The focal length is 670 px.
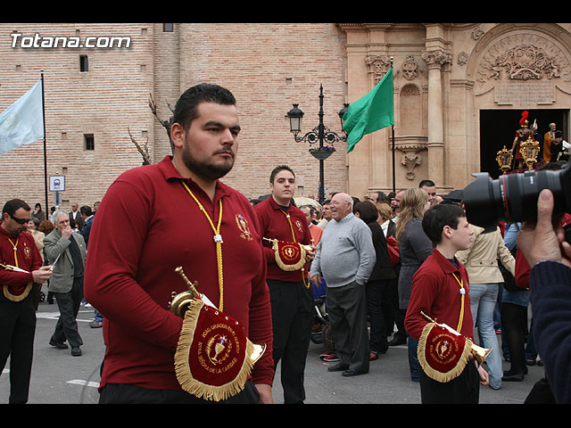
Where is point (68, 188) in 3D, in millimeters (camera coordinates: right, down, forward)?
(-8970, -1050, 27844)

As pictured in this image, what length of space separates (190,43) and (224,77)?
197 centimetres

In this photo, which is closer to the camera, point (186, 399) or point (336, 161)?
point (186, 399)

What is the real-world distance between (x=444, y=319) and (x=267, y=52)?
77.3 feet

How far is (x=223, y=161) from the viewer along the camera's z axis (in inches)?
114

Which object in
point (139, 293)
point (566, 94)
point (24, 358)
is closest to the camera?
point (139, 293)

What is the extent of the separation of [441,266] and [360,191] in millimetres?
21478

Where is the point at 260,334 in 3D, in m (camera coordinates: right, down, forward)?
(-0.12, 0.57, 3.20)

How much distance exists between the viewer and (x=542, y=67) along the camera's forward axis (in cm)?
2555

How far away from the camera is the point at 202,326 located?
259 cm

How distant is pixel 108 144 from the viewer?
27547mm

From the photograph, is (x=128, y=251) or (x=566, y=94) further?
(x=566, y=94)

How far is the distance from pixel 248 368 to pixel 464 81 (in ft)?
80.4

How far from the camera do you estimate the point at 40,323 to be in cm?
1280

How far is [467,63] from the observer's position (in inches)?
1013

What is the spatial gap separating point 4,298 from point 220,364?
13.9 feet

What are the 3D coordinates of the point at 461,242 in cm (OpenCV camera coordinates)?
(122, 20, 467)

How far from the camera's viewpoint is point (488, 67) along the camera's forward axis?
84.9 feet

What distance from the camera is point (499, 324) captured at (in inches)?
427

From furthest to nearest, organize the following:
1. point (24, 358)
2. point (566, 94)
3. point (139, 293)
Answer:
point (566, 94) > point (24, 358) > point (139, 293)

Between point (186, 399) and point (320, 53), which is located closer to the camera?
point (186, 399)

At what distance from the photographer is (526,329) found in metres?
9.38

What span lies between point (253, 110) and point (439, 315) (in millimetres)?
23115
